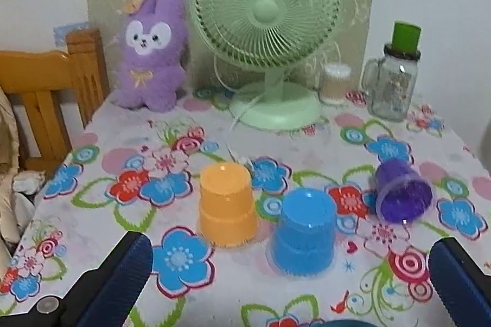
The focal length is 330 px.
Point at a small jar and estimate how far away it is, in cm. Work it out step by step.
Location: (335, 84)
Opposite edges: (333, 103), (339, 62)
Span in pixels = √((339 − 333)² + (103 − 62)²) = 41 px
True span ≈ 8.4 cm
Distance = focal length × true span ÷ span in pixels = 330 × 8.4 ÷ 41 = 67.6 cm
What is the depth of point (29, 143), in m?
0.68
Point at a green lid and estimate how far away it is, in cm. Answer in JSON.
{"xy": [406, 37], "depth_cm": 55.7}
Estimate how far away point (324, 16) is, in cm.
44.4
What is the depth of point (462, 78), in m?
0.77
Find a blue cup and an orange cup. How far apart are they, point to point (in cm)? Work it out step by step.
Blue cup: at (304, 230), depth ≈ 29.3 cm
Orange cup: at (227, 204), depth ≈ 32.1 cm
Offset in the image plane ≈ 7.7 cm
Depth offset = 32.1 − 29.3 = 2.8 cm
Distance = √(offset in the image plane² + depth offset²) = √(7.7² + 2.8²) = 8.2 cm
